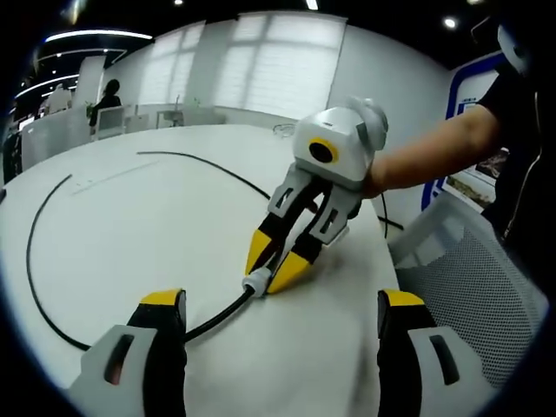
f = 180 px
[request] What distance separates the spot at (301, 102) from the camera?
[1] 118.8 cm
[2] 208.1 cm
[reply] [2] 208.1 cm
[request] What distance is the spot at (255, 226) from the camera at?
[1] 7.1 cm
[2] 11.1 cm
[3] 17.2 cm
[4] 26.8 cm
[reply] [4] 26.8 cm
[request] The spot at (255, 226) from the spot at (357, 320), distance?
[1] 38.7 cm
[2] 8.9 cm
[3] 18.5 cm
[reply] [3] 18.5 cm
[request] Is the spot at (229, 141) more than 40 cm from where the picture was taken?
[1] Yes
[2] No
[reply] [1] Yes
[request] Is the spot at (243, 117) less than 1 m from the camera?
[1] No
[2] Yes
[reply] [1] No
